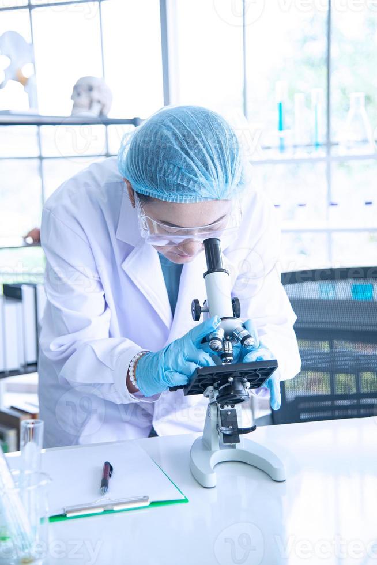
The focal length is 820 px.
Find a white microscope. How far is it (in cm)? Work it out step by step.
Pixel: (227, 383)
Edge pixels: (215, 237), (215, 485)
Size in pixels = 485 - 237 = 248 px
Physical size ≈ 36.9 cm
Distance = focal length × physical size / size in pixels = 820 × 36.9 / 248 = 122.0 cm
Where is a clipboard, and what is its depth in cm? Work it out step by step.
Pixel: (86, 481)
Edge pixels: (10, 465), (181, 491)
Size in pixels = √((181 - 10)² + (491 - 465)²) = 173 px
Physical size ≈ 25.3 cm
Distance = focal length × physical size / size in pixels = 820 × 25.3 / 173 = 119.9 cm
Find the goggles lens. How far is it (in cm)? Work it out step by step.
Pixel: (185, 234)
Edge pixels: (139, 229), (238, 226)
Size in pixels = √((238 - 139)² + (229 - 226)²) = 99 px
Physical size ≈ 16.8 cm
Distance = focal length × physical size / size in pixels = 820 × 16.8 / 99 = 139.2 cm
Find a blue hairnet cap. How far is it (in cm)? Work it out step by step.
Pixel: (183, 156)
Edge pixels: (119, 153), (242, 161)
Size in pixels = √((242 - 119)² + (161 - 153)²) = 123 px
Physical size ≈ 20.4 cm
Distance = focal length × physical size / size in pixels = 820 × 20.4 / 123 = 136.0 cm
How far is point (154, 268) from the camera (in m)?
1.540
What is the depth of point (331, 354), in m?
1.608
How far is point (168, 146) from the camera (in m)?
1.345
